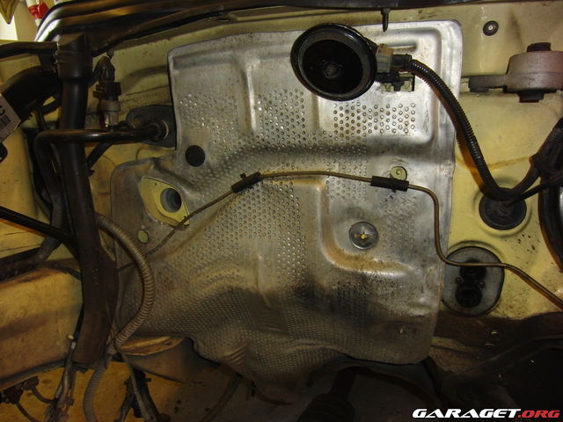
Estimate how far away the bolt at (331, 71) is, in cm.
47.0
